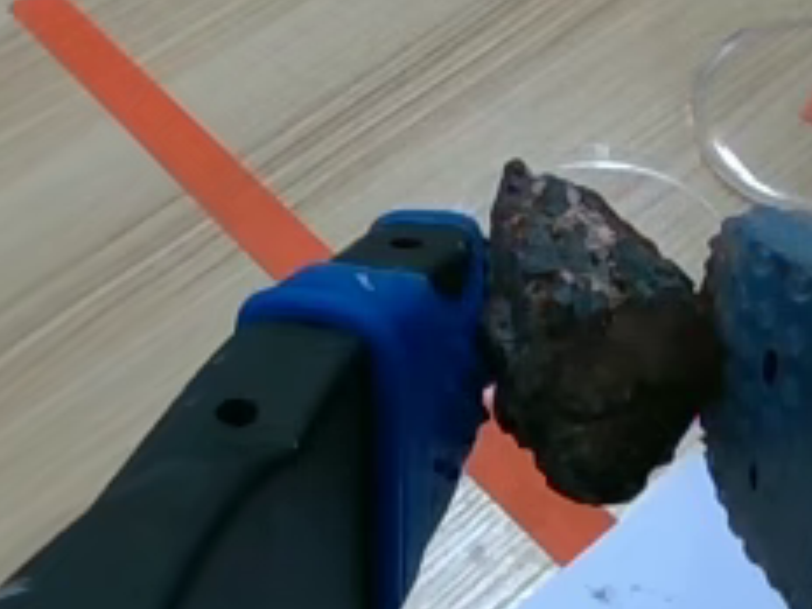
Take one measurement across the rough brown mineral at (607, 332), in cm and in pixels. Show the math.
Physical size ≈ 2.3 cm
Endpoints: (488, 332), (712, 332)
Apparent size = 712 - 488 = 224 px
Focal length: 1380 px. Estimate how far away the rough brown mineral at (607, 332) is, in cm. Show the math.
Depth = focal length * physical size / apparent size = 1380 * 2.3 / 224 = 14.2 cm
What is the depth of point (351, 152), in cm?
45.9
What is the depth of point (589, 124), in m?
0.454
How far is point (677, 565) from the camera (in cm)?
35.1
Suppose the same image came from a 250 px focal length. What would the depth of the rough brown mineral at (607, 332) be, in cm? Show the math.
Depth = focal length * physical size / apparent size = 250 * 2.3 / 224 = 2.6 cm
